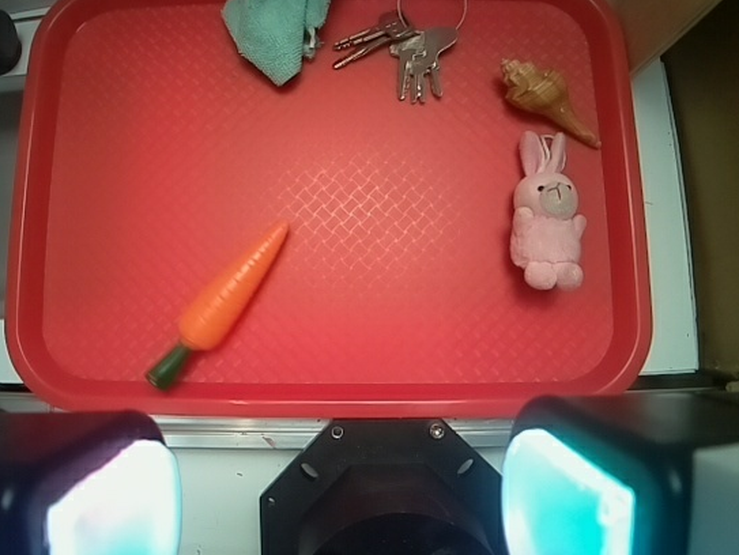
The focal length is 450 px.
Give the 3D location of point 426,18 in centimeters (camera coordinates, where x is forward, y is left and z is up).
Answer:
(31.5, -4.1, 18.3)

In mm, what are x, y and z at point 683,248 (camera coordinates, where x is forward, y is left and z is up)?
(334, -230, 21)

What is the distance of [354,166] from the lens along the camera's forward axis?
0.305 m

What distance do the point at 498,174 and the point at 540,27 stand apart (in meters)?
0.115

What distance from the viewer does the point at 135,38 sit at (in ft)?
0.997

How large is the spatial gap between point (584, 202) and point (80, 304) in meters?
0.350

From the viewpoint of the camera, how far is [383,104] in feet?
1.014

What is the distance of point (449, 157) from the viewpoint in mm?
309

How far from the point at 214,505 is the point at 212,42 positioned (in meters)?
0.326

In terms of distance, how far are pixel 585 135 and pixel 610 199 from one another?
4.6cm

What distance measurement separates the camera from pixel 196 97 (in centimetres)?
30.3

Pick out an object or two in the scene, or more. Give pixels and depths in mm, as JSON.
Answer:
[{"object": "red tray", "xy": [319, 367], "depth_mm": 291}, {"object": "toy carrot", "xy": [226, 301], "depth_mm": 276}, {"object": "seashell", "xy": [545, 94], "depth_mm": 296}, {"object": "blue cloth", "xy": [282, 3], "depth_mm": 283}, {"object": "pink plush bunny", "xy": [547, 211], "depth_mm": 290}]

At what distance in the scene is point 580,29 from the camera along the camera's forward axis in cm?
32.2

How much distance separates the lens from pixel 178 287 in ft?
0.954

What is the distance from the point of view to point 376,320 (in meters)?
0.296
